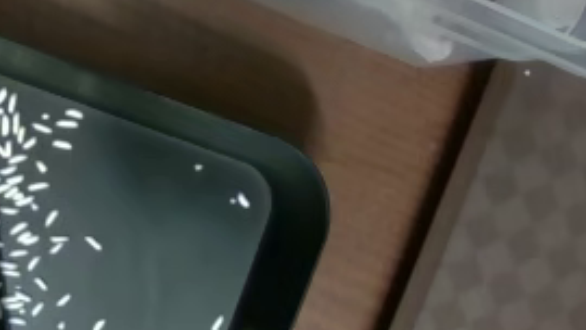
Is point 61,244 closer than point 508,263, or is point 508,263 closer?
point 61,244

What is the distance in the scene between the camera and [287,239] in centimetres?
24.7

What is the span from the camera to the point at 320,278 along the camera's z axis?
26.3 centimetres

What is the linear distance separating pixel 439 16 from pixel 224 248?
11.7 centimetres

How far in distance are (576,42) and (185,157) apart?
12.9 centimetres

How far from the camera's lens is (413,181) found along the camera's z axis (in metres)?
0.27

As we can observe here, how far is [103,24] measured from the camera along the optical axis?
0.798ft

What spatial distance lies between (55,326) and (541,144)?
0.629ft

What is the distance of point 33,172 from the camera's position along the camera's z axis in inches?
9.31

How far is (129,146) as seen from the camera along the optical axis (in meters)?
0.24

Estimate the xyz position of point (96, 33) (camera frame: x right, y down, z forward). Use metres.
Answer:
(-0.068, -0.045, 0.243)

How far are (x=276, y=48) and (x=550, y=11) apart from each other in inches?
3.48

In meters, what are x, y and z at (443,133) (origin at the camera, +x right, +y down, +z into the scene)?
(0.055, -0.011, 0.272)

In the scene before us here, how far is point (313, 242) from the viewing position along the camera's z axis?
22.9 cm

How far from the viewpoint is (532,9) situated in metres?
0.24

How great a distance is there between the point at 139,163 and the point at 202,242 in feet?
0.12

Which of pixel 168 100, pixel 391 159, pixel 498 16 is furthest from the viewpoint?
pixel 391 159

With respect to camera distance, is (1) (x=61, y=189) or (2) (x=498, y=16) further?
(1) (x=61, y=189)

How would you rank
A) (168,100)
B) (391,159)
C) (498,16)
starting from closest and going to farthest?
(498,16)
(168,100)
(391,159)

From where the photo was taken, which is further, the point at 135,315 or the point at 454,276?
the point at 454,276

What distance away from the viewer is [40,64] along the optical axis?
0.771ft

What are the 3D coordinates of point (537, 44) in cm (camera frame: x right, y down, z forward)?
(5.6, -2.7, 17.4)

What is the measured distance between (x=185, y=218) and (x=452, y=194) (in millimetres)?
99
